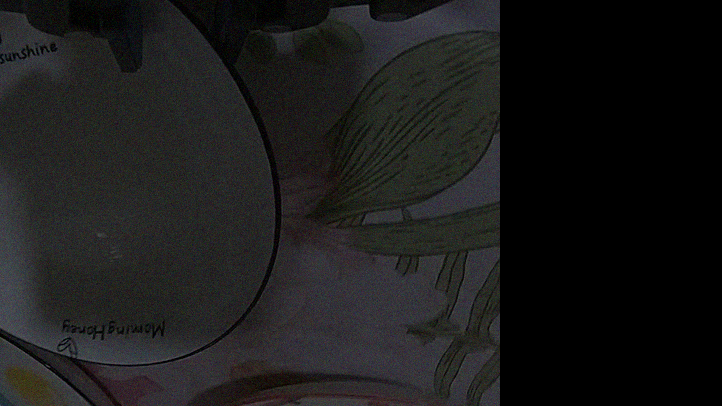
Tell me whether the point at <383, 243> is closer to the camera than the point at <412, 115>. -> No.
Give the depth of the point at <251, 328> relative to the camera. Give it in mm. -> The point at <251, 328> sits about 241mm away.
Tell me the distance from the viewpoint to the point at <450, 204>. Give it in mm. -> I'd estimate 178mm.
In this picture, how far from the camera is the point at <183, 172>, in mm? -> Somewhere near 193mm.
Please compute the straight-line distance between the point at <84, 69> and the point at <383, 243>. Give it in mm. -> 128mm or so.
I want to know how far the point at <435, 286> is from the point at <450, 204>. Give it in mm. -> Looks like 38mm.
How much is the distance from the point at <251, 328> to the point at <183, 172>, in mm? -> roughly 88mm
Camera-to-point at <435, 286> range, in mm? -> The camera is 199mm from the point at <435, 286>.
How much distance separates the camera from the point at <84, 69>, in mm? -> The depth is 183mm.
